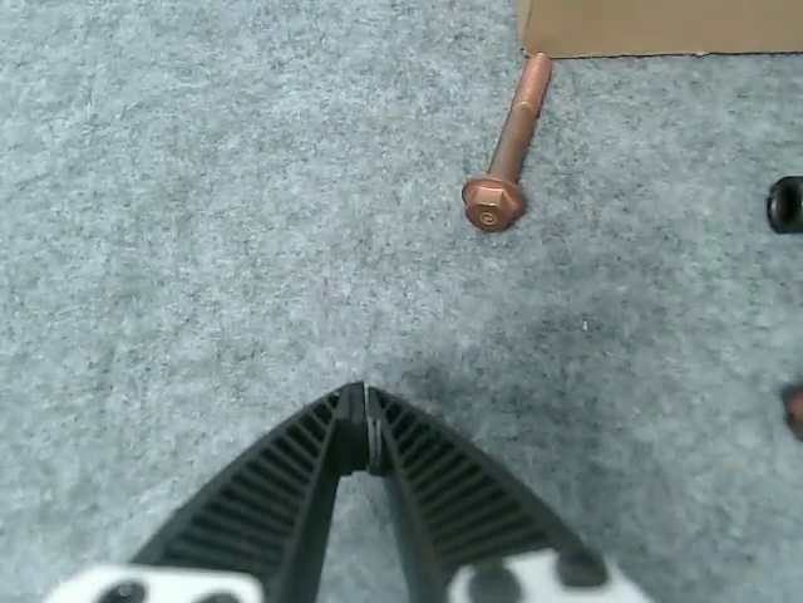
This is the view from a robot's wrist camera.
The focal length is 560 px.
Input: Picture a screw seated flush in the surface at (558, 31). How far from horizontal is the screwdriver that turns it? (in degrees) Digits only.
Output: 1
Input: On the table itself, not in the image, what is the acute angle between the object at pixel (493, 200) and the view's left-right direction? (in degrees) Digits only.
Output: 66
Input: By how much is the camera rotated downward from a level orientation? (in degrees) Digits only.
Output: 68
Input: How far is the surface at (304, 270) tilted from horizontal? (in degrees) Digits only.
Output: 0
